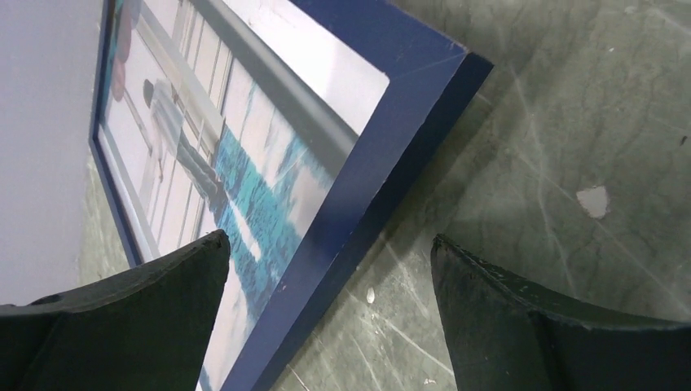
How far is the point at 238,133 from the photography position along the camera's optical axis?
0.234m

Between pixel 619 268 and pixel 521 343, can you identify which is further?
pixel 619 268

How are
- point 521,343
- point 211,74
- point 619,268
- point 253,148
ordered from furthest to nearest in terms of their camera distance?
1. point 211,74
2. point 253,148
3. point 619,268
4. point 521,343

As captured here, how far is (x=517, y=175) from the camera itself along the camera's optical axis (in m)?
0.130

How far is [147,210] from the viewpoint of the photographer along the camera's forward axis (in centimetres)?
36.0

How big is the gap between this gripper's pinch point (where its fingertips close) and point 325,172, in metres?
0.041

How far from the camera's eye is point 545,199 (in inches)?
4.90

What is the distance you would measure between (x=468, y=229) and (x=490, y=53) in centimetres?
7.0

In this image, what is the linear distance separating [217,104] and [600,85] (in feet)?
0.742

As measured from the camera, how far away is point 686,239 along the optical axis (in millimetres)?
100

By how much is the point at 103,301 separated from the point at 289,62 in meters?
0.154

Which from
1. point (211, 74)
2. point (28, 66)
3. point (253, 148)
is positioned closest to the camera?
point (253, 148)

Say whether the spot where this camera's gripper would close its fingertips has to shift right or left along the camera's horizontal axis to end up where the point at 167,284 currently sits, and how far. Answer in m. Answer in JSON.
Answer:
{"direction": "left", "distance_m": 0.043}

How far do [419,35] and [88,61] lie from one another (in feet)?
1.907

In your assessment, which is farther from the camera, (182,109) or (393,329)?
(182,109)

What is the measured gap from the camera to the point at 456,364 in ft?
0.374

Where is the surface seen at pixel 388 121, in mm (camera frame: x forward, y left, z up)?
(132, -16, 28)

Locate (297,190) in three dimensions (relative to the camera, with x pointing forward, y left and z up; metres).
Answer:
(0.194, 0.026, 0.004)

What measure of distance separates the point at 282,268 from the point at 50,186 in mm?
561

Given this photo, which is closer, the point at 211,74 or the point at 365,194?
the point at 365,194

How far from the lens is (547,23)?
122 mm

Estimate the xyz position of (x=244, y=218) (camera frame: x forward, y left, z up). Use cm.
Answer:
(23.2, 6.6, -1.4)

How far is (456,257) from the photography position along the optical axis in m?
0.116

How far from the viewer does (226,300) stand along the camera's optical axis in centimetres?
25.2

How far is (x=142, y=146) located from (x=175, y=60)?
0.370 ft

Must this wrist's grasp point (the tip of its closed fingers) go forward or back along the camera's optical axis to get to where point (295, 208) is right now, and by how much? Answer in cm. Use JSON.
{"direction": "forward", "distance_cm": 4.7}

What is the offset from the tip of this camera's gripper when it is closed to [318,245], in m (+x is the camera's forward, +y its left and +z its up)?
(0.010, 0.006, -0.004)
